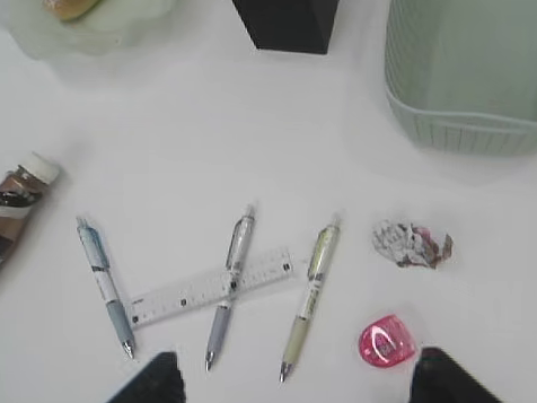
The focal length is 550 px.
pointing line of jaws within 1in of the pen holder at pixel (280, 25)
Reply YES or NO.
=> NO.
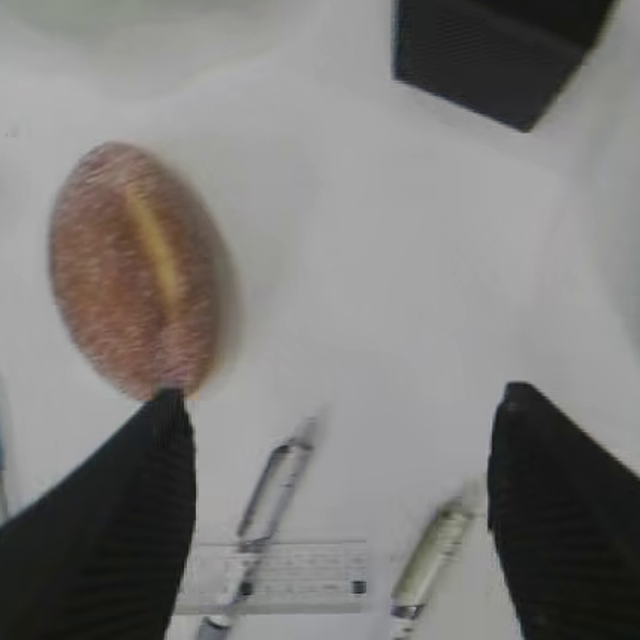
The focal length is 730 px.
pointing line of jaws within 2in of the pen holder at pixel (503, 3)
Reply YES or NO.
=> NO.
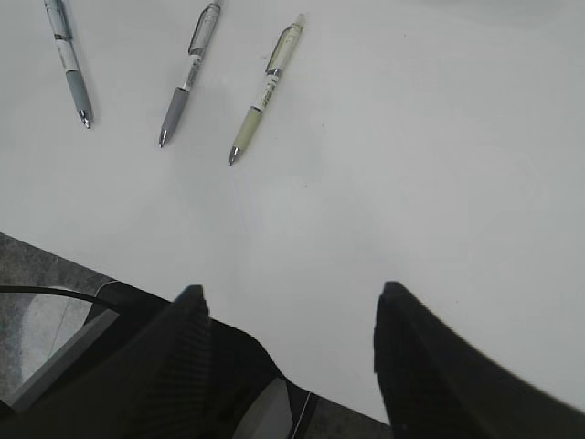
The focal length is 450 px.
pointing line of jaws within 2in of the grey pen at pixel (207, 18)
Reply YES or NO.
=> NO.
